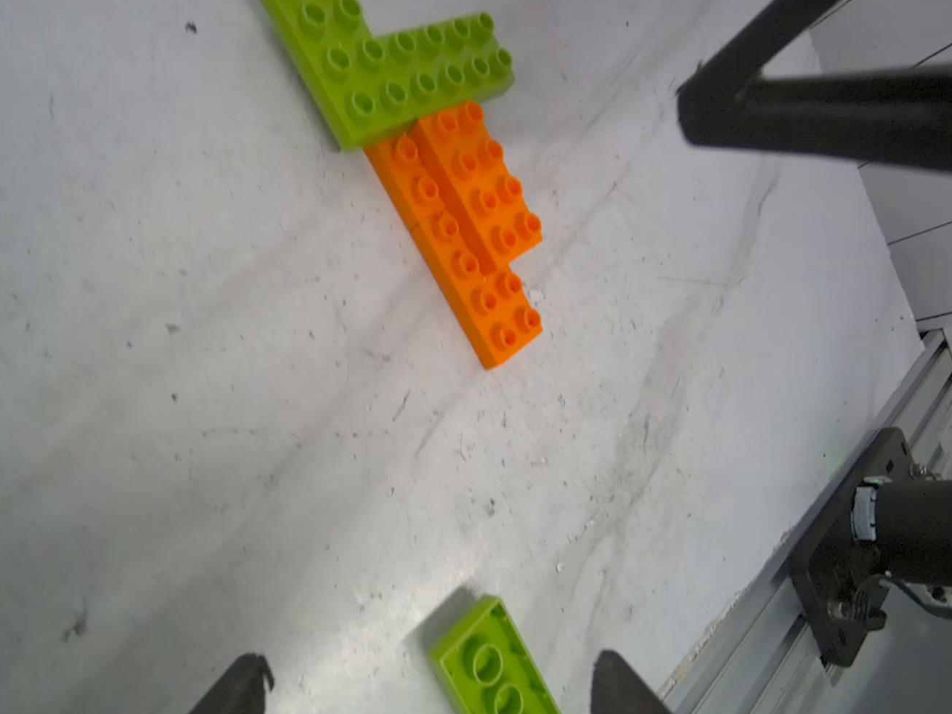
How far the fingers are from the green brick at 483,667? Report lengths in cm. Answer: 9.7 centimetres
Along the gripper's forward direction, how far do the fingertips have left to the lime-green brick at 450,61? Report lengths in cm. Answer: 17.0 centimetres
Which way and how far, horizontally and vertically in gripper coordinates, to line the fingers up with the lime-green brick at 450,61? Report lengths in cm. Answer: 1.8 centimetres right, 11.1 centimetres up
